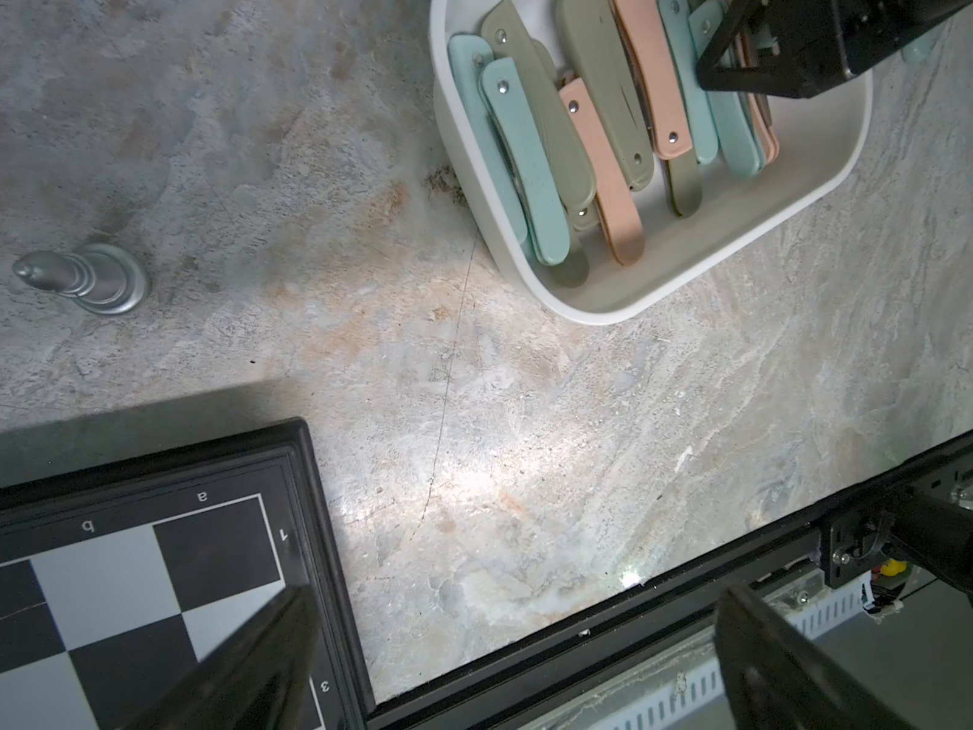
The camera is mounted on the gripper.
**Question:** Which way is the silver chess pawn from the hand, and how far along each of the hand's axes? Give it in inches.
**Answer:** Left: 6.4 inches / up: 1.9 inches / forward: 3.9 inches.

**Question:** Does the chessboard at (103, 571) appear on the right-hand side relative to the gripper?
**Answer:** No.

**Question:** Along the approach vector, what's the offset from the TCP to the chessboard? Give it in inches.
**Answer:** 2.0 inches.

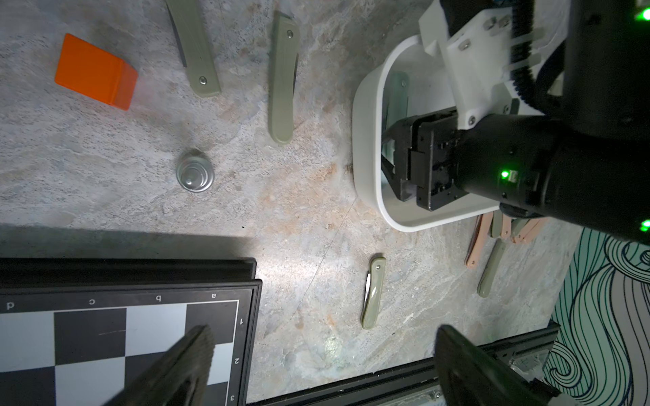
**Question:** Which way is the orange block from the hand, and how far along each of the hand's axes? Give it in inches.
**Answer:** Left: 5.6 inches / up: 3.7 inches / forward: 3.9 inches.

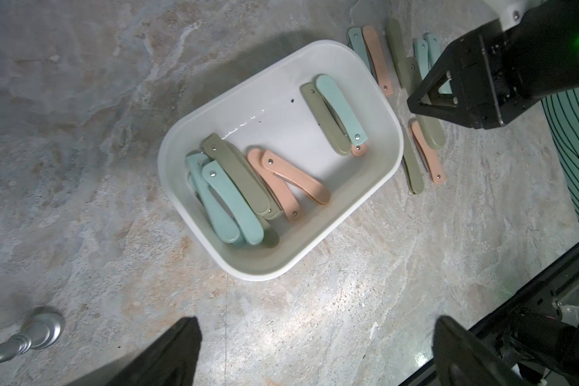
**Question:** Which way is the white storage box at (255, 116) from the hand, and how far along each of the hand's axes? Give it in inches.
**Answer:** Left: 2.8 inches / up: 1.2 inches / forward: 9.3 inches.

